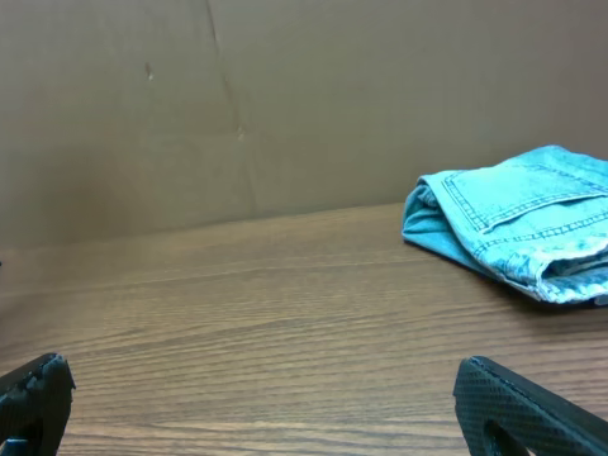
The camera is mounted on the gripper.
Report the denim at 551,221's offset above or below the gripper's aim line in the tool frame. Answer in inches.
3.2 inches down
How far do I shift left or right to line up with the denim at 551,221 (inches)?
10.5 inches right
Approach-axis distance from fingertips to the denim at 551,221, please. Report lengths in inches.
around 10.9 inches
